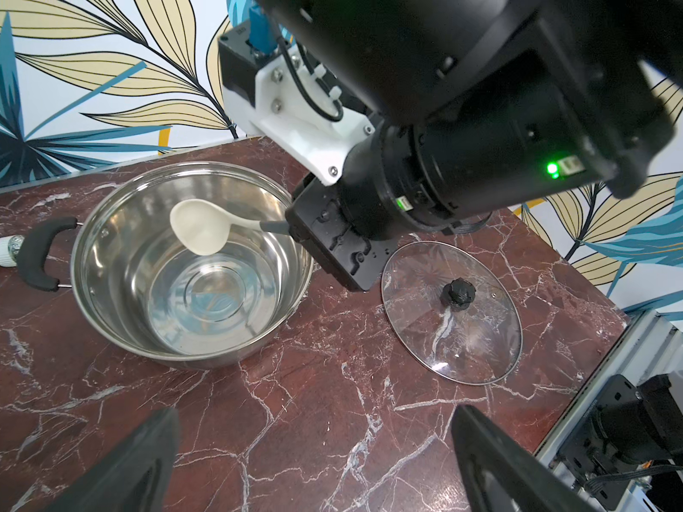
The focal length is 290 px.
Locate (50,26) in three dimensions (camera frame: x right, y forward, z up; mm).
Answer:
(-394, 350, 291)

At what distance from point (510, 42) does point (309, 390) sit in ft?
1.246

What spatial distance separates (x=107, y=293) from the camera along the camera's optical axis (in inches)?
11.37

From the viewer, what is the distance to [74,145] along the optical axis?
0.451m

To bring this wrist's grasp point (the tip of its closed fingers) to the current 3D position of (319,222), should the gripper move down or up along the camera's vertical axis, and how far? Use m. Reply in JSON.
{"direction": "up", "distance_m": 0.067}

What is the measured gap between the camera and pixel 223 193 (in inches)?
15.93

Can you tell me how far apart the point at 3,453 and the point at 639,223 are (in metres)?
0.997

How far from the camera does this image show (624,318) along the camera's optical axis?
0.601m

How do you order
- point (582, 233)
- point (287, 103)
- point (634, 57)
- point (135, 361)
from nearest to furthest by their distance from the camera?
point (634, 57) → point (287, 103) → point (135, 361) → point (582, 233)

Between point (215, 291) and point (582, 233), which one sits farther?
point (582, 233)

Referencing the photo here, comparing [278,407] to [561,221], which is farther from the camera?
[561,221]

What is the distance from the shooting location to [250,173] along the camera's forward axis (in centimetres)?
39.6

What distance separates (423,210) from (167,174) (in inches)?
14.28

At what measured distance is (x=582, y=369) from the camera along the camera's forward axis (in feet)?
1.673

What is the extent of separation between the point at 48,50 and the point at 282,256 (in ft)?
1.394

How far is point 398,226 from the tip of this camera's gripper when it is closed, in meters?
0.096

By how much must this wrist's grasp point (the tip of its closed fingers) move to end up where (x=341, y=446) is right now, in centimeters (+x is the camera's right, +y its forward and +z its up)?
(0.7, 25.7, -16.7)

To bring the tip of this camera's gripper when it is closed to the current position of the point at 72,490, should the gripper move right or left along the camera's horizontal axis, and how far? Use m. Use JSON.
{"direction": "left", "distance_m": 0.049}

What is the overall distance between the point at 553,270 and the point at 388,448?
49.2 cm

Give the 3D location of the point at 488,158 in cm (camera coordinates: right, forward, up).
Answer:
(5.1, 10.6, 3.2)

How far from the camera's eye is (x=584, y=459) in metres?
0.422

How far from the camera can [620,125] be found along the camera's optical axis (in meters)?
0.094

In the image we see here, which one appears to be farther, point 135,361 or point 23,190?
point 23,190

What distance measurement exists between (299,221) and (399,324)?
352 millimetres

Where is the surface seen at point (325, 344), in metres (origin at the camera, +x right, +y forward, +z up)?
(-0.026, 0.415, -0.120)

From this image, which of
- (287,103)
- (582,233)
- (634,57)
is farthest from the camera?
(582,233)

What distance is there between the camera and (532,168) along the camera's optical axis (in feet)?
0.329
